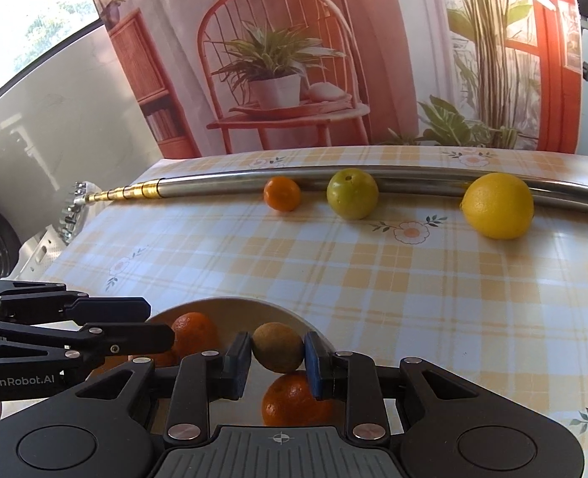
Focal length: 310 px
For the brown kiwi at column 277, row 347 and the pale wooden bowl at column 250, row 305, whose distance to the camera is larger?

pale wooden bowl

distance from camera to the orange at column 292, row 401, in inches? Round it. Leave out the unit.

5

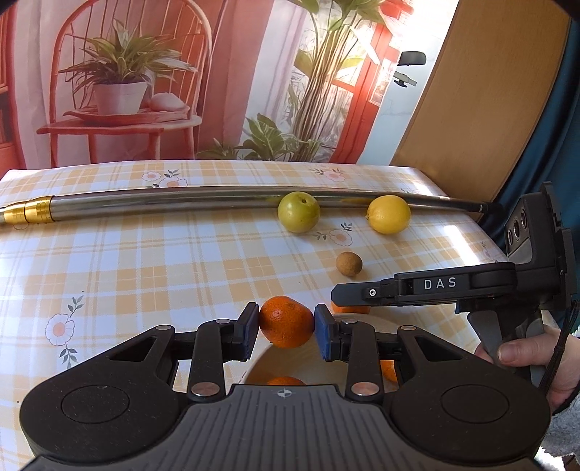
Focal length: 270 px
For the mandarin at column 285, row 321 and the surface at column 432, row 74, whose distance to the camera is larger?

surface at column 432, row 74

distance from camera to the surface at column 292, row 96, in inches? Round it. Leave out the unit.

25

